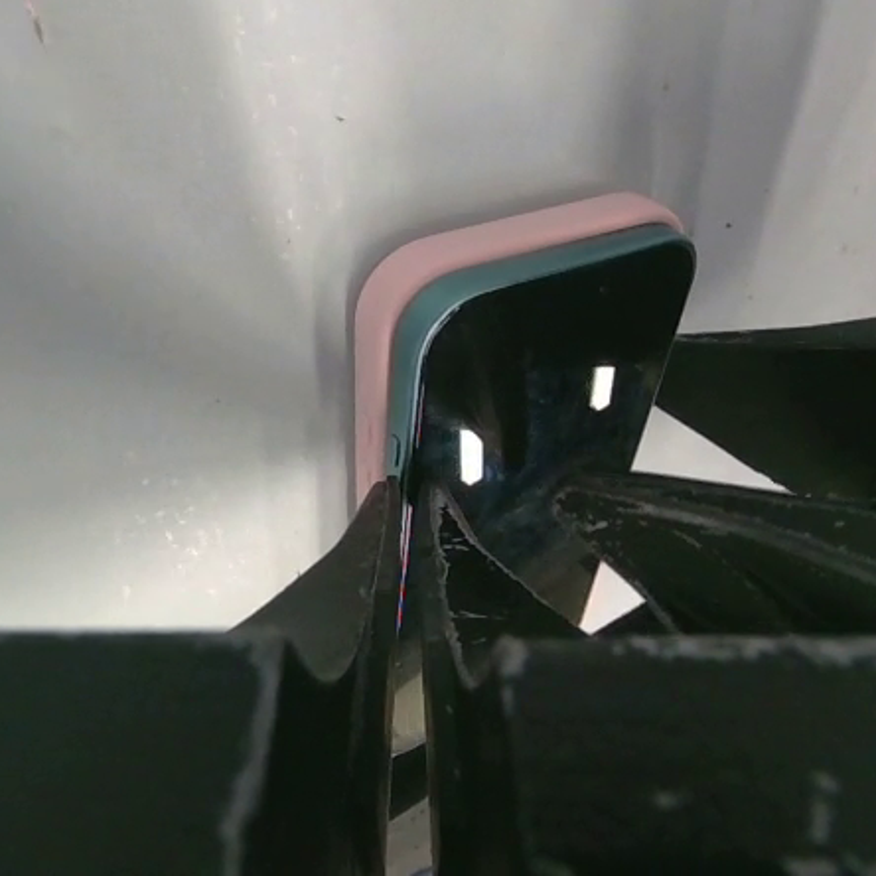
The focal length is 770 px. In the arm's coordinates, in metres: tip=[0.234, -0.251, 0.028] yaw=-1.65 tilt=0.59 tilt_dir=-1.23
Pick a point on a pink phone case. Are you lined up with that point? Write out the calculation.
Pink phone case: at (446, 253)
Where the gripper would land: (371, 459)
Offset right in the picture: about 0.017 m
Offset up in the picture: about 0.042 m
Picture right, in the arm's axes = (cos(yaw), sin(yaw)) = (cos(-1.65), sin(-1.65)) = (-0.079, -0.997)
Picture up, in the arm's axes = (-sin(yaw), cos(yaw)) = (0.997, -0.079)
Move = offset right * picture right + offset up * picture up = 0.017 * (-0.079, -0.997) + 0.042 * (0.997, -0.079) = (0.041, -0.020) m
Target = tip + move = (0.234, -0.251) + (0.041, -0.020) = (0.275, -0.271) m
Distance to move = sqrt(0.041^2 + (-0.020)^2) = 0.046 m
Lined up (within 0.02 m)? 0.046 >= 0.02, so no
